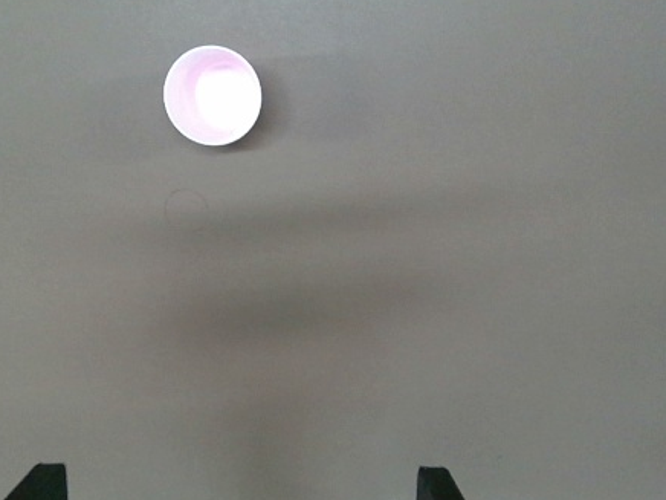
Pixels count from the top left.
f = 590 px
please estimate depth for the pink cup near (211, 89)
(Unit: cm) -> 51.8 cm.
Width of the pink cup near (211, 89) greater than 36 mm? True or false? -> True.
